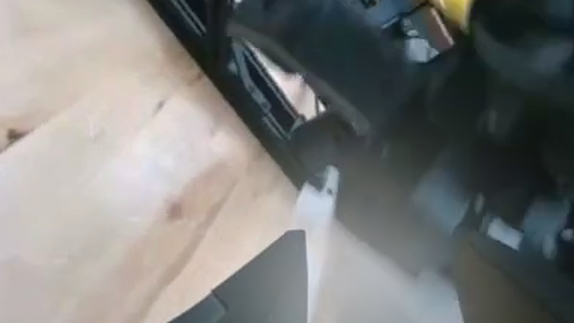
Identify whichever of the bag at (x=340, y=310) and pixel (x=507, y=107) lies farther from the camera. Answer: the bag at (x=340, y=310)
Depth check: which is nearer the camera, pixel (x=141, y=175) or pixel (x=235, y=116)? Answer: pixel (x=141, y=175)
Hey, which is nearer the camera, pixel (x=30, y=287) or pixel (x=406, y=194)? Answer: pixel (x=406, y=194)
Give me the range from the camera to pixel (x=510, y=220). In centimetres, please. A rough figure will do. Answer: approximately 16 centimetres
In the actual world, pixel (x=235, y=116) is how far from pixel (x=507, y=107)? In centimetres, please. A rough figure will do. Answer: approximately 37 centimetres
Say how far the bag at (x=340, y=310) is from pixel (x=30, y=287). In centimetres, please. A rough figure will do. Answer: approximately 19 centimetres
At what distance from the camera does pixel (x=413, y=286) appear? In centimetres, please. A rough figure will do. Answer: approximately 16 centimetres
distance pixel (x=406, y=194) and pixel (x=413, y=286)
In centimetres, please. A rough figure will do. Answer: approximately 3 centimetres
